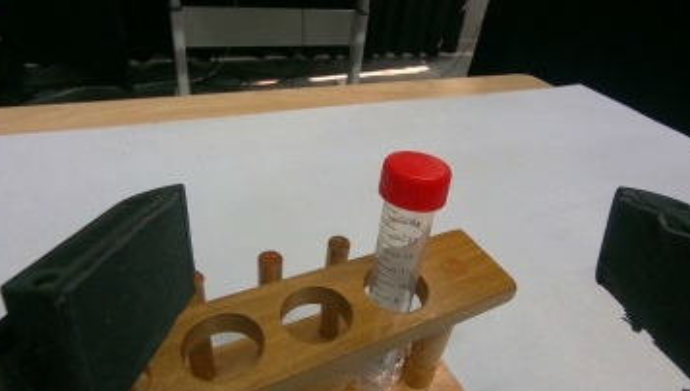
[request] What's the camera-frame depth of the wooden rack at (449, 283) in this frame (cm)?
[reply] 15.1 cm
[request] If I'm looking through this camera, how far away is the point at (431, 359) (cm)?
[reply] 18.1 cm
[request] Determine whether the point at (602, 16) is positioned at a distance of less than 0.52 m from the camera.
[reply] no
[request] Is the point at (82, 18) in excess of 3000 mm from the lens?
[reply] no
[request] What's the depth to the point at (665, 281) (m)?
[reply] 0.069 m
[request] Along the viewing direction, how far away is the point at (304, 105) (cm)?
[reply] 49.4 cm
